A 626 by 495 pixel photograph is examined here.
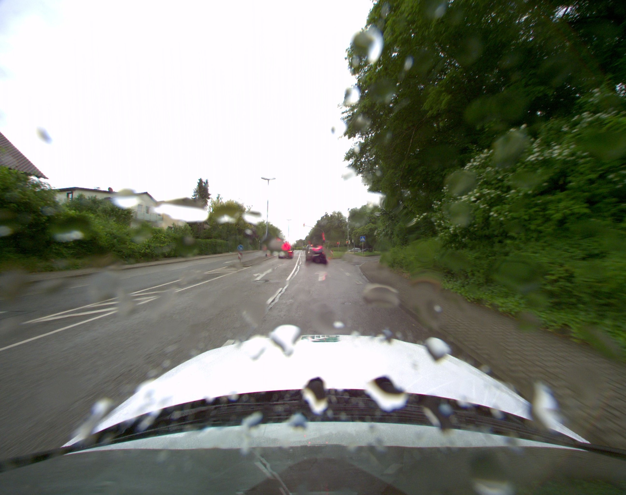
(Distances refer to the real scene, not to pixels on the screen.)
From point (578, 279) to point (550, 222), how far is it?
1.67 meters

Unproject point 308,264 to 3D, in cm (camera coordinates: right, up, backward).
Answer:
(-76, -159, -2056)

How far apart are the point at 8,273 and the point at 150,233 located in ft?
37.5

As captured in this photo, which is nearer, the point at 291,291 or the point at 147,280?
the point at 291,291

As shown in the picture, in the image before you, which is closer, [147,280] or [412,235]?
[147,280]

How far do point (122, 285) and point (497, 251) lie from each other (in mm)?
13158

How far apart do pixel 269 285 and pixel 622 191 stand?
958cm

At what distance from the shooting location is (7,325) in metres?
4.72

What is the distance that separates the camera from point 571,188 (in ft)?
14.4

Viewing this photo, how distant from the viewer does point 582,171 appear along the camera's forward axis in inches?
174

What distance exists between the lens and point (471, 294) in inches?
241

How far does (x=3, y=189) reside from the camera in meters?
10.5

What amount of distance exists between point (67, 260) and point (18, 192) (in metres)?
4.81

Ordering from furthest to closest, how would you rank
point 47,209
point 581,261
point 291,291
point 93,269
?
point 93,269, point 47,209, point 291,291, point 581,261

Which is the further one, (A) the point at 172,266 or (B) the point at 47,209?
(A) the point at 172,266

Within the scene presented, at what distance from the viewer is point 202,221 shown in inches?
1842

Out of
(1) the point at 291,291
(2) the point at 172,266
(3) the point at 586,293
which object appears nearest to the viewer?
(3) the point at 586,293

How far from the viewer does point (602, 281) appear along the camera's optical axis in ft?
10.3

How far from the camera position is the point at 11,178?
1065 centimetres

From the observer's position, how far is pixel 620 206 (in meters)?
4.29

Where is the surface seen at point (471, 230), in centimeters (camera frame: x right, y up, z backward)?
(432, 43, -657)

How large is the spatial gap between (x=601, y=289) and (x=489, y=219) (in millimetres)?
3116

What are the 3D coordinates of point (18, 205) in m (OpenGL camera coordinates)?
(-13.63, 1.81, -10.67)
